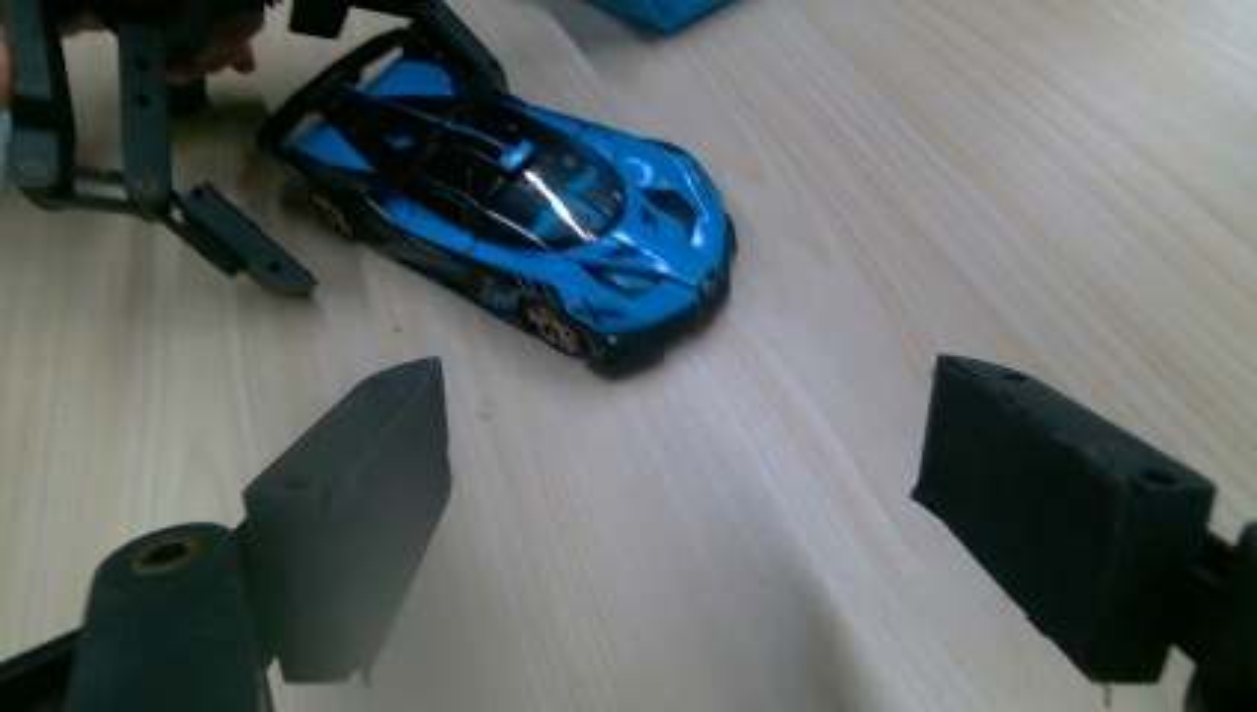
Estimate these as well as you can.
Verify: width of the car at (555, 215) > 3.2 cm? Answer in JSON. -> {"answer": true}
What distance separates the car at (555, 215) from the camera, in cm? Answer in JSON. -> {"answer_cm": 17.9}
